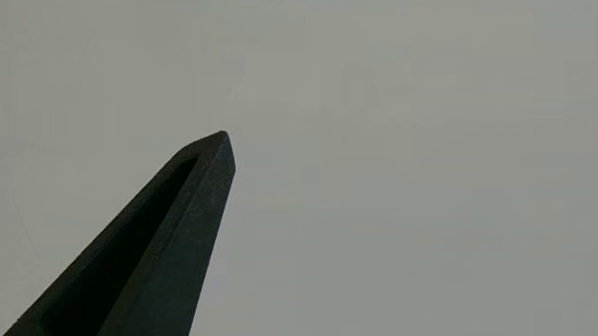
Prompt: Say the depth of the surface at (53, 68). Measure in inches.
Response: 15.3 inches

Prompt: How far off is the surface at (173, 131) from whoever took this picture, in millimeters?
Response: 333 millimeters

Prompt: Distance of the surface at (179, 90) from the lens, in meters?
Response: 0.365 meters

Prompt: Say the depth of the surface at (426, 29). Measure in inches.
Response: 16.4 inches

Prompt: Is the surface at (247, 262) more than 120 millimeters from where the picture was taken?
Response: Yes

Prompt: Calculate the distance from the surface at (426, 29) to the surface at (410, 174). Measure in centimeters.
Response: 15.7 centimeters

